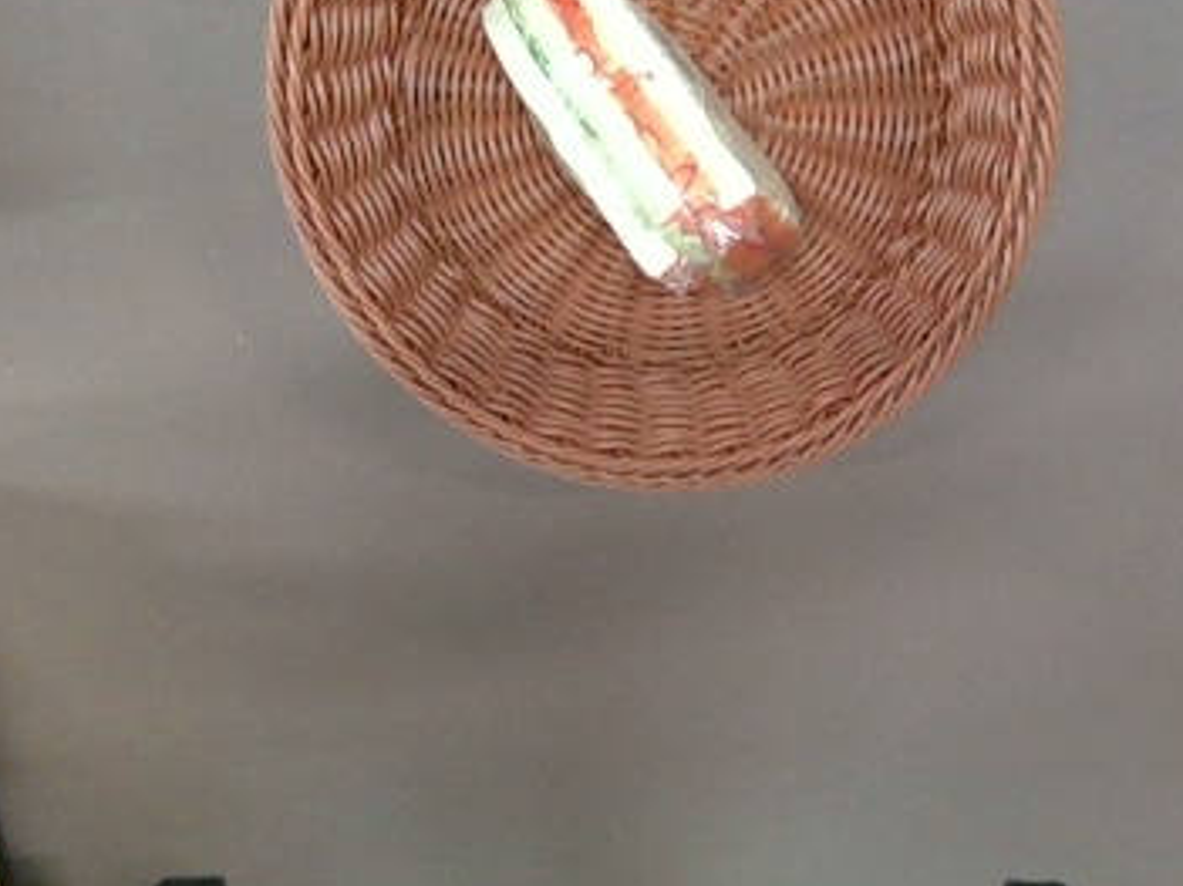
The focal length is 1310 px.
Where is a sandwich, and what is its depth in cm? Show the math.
Pixel: (645, 126)
Edge pixels: (563, 167), (694, 66)
Size in the image = √((694 - 563)² + (167 - 66)²) = 165 px
True size ≈ 5.6 cm
Depth = focal length · true size / size in the image = 1310 · 5.6 / 165 = 44.5 cm
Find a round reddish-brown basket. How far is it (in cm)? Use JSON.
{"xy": [443, 298], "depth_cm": 53.7}
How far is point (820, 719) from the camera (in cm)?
63.1
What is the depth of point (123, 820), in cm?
65.0
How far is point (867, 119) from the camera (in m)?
0.52
